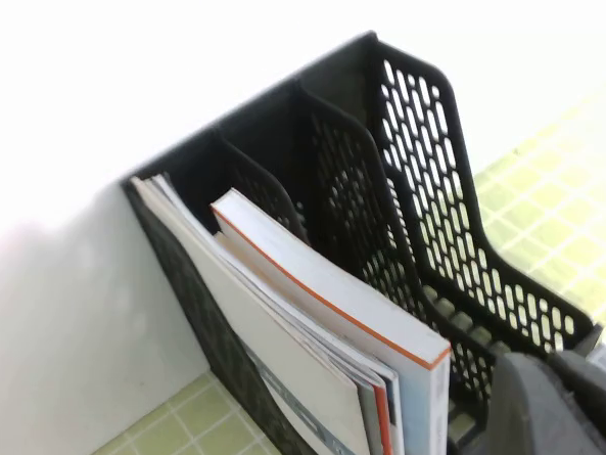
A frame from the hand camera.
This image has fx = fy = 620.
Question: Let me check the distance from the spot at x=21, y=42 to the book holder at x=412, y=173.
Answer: 36.7 centimeters

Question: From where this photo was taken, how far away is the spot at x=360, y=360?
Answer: 30.2 centimeters

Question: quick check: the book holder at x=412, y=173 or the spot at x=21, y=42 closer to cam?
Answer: the spot at x=21, y=42

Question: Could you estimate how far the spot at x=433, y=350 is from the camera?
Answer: 33.1 centimeters

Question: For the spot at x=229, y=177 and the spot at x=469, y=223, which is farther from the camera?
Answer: the spot at x=469, y=223

